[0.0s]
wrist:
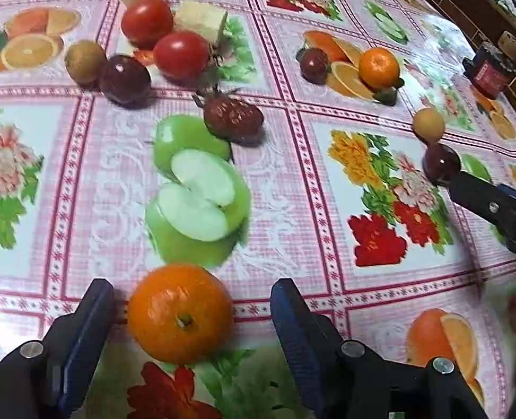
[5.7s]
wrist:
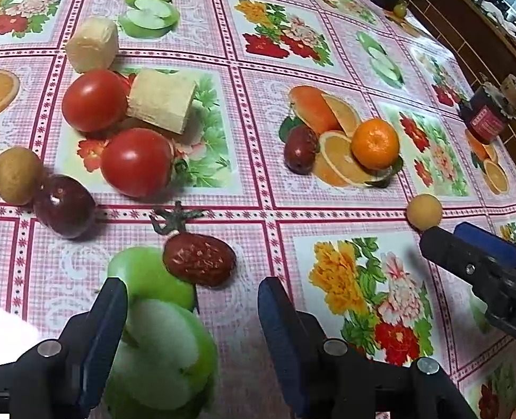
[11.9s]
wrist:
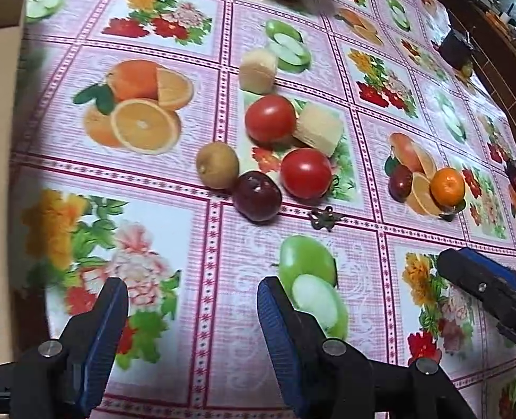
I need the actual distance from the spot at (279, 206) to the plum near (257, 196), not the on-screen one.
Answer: 19 mm
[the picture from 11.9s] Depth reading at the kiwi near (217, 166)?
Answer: 177 mm
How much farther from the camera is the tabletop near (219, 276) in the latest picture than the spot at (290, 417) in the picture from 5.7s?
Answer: 41 mm
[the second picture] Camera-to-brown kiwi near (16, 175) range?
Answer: 110 mm
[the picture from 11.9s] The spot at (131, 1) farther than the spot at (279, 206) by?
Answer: 64 mm
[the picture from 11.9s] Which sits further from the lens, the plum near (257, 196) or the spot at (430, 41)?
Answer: The spot at (430, 41)
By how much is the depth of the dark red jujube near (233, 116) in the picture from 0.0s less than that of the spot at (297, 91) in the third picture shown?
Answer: 108 mm
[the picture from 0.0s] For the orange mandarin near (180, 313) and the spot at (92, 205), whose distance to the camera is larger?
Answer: The spot at (92, 205)
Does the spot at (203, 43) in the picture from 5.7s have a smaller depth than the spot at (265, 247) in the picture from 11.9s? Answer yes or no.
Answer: No
